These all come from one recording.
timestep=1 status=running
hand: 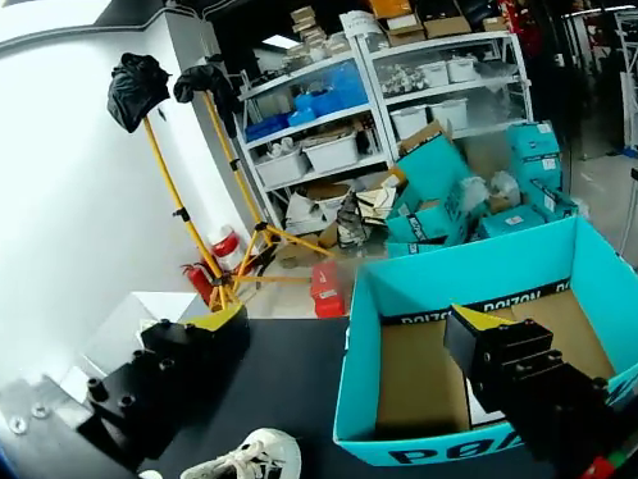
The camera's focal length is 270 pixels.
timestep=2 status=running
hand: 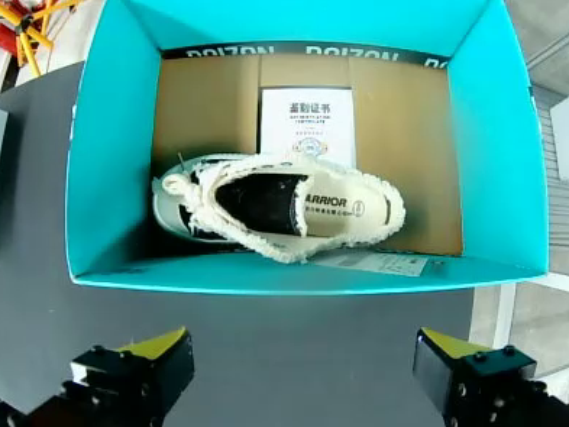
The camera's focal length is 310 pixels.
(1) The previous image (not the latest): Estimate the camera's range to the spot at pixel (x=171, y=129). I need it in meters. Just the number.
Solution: 1.90
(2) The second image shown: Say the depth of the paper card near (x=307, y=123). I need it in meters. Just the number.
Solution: 0.35
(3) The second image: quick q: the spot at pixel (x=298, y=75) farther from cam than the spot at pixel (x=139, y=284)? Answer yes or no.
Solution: Yes
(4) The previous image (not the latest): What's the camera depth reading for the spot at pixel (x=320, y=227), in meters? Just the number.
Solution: 2.45
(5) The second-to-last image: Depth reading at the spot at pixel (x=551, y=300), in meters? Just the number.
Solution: 0.34
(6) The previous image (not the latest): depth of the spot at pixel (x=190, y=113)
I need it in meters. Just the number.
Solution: 1.82
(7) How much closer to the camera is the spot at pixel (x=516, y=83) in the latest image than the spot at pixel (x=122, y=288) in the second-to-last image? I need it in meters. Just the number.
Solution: 1.19
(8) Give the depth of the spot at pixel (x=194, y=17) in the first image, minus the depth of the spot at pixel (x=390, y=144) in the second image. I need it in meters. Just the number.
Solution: 1.38
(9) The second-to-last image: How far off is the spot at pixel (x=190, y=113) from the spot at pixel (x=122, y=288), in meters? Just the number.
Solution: 1.41
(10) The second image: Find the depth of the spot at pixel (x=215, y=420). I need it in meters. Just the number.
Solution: 0.35
